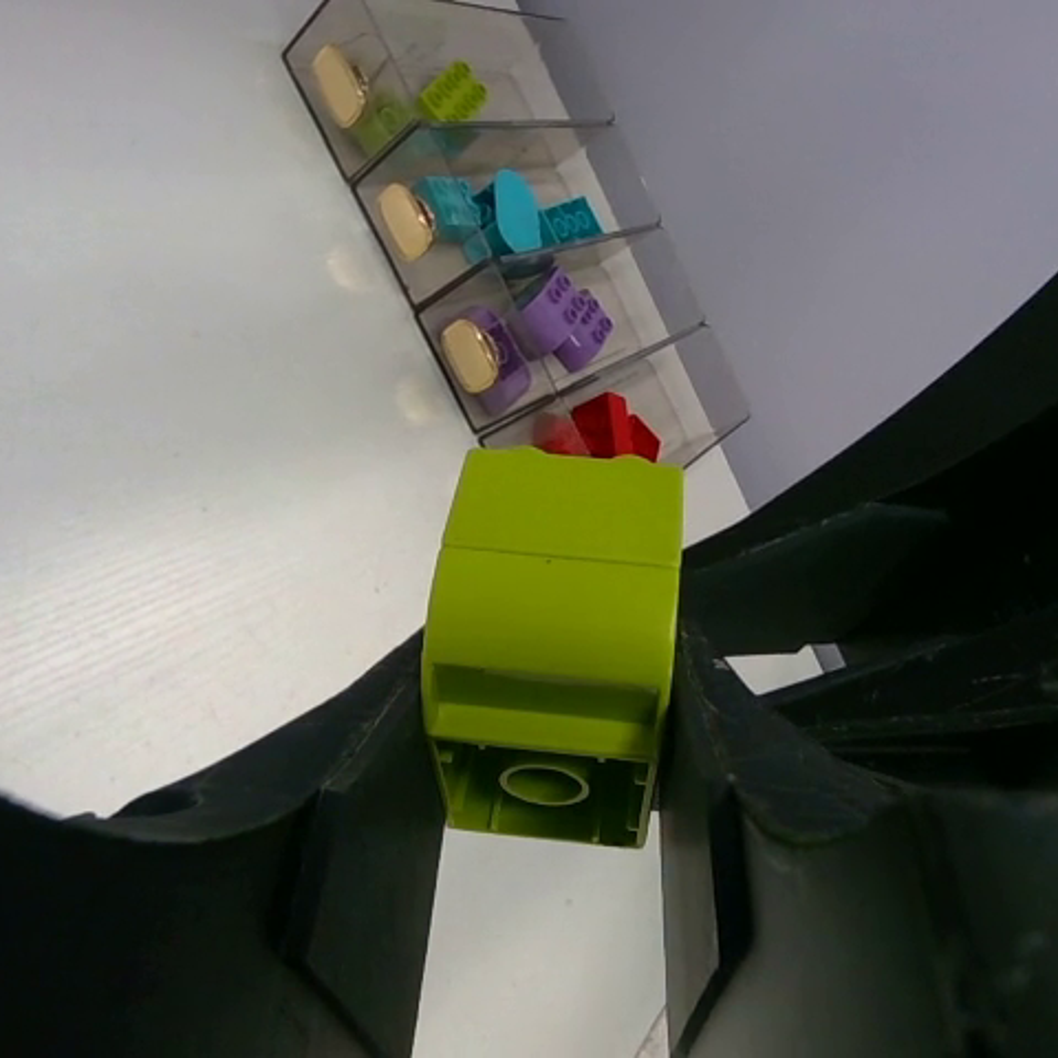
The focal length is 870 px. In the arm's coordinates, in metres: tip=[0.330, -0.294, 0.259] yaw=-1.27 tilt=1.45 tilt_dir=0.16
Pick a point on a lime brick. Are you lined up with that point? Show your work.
Lime brick: pixel (554, 640)
Spot straight below the gripper: (40, 817)
Error right in the image ≈ -0.028 m (measured parallel to the ground, though from here the point appears right of the landing spot)
Error up in the image ≈ -0.016 m (measured parallel to the ground, though from here the point appears above the landing spot)
Image right, in the arm's axes = (cos(yaw), sin(yaw)) = (cos(-1.27), sin(-1.27)) = (0.296, -0.955)
Image up, in the arm's axes = (-sin(yaw), cos(yaw)) = (0.955, 0.296)
Move = error right · image right + error up · image up = -0.028 · (0.296, -0.955) + (-0.016) · (0.955, 0.296) = (-0.024, 0.022) m
Goal = tip + move = (0.330, -0.294) + (-0.024, 0.022) = (0.306, -0.272) m
Distance to move = √((-0.024)² + 0.022²) = 0.033 m
Lined up (within 0.02 m)? 0.033 ≥ 0.02, so no
